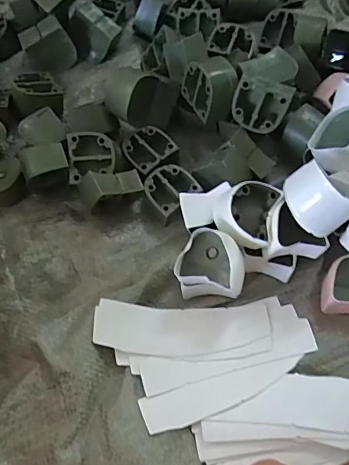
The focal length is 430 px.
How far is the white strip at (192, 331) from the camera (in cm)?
32.9
